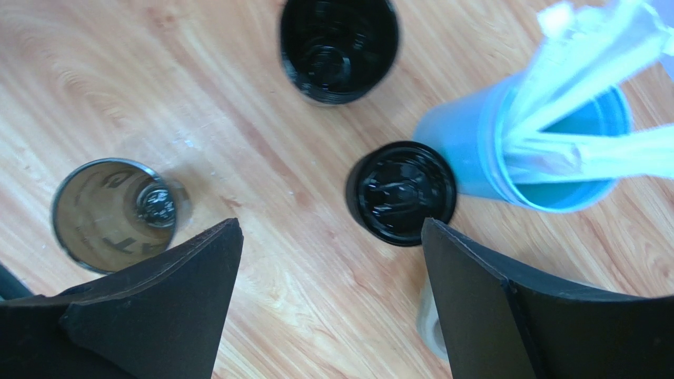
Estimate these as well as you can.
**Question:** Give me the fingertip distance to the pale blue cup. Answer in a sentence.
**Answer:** From the fingertips, the distance to the pale blue cup comes to 18.0 cm.

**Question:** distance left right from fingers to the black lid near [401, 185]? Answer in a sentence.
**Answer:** Relative to the jaws, the side-to-side position of the black lid near [401, 185] is 6.1 cm right.

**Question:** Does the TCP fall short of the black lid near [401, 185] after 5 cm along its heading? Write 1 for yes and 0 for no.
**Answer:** 1

